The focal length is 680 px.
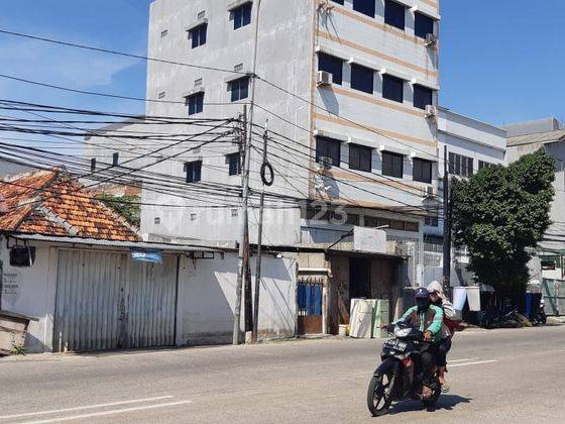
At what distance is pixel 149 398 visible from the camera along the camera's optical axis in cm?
939

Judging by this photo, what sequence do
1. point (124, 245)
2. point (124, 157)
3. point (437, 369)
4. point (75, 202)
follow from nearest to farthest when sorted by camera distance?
point (437, 369) < point (124, 245) < point (75, 202) < point (124, 157)

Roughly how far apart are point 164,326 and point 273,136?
14.5 m

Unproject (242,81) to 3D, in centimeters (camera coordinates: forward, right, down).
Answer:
(3323, -197, -644)

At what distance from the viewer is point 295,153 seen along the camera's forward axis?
30.4 metres

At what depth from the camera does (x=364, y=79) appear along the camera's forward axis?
109 ft

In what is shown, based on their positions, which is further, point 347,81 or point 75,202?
point 347,81

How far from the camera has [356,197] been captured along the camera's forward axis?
106ft

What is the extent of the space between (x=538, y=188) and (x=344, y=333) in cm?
1286

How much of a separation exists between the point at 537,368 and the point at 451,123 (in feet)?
93.0

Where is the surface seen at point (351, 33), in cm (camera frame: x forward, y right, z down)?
(3247, 330, -852)

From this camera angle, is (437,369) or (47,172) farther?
(47,172)

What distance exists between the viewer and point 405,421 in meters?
8.25

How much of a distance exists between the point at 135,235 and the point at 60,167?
124 inches

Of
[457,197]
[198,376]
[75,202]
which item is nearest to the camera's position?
[198,376]

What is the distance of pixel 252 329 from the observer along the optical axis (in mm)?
20636

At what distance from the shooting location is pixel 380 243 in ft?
85.2

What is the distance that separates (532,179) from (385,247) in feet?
28.8

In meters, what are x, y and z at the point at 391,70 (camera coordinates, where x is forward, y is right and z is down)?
(34.04, 5.46, -7.09)

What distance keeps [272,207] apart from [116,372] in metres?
18.0

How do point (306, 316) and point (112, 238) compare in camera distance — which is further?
point (306, 316)

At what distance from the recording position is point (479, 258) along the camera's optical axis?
31.8 metres

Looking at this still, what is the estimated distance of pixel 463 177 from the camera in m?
40.2
